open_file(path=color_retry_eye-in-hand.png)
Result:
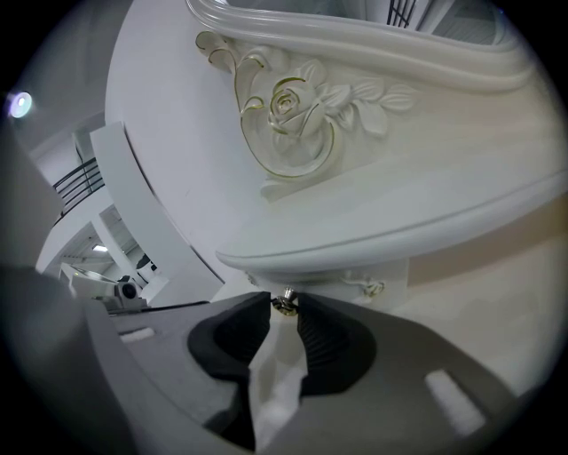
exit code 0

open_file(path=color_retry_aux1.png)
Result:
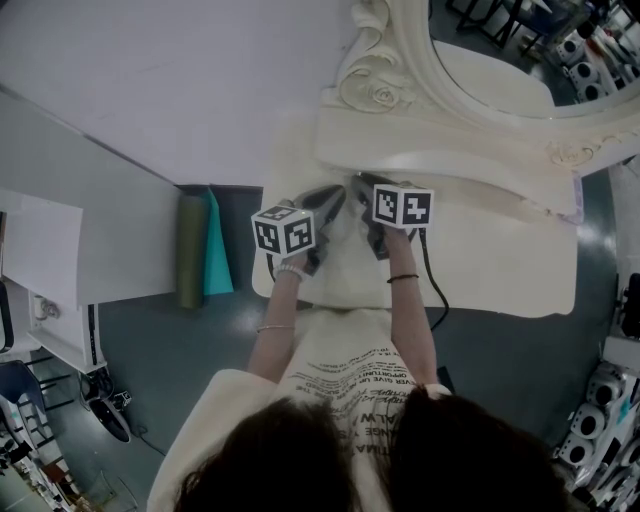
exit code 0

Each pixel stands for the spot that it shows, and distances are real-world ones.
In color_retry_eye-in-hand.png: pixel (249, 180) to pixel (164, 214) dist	0.781 meters
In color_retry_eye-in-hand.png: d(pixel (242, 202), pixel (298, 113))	0.240 meters
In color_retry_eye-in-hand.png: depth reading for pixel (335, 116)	0.116 meters
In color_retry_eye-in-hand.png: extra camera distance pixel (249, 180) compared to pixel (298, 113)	0.156 meters
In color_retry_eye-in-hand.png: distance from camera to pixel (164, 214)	0.667 meters
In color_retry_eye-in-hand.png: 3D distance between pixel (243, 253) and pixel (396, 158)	0.181 meters
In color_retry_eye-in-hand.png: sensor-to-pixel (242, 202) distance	0.315 meters
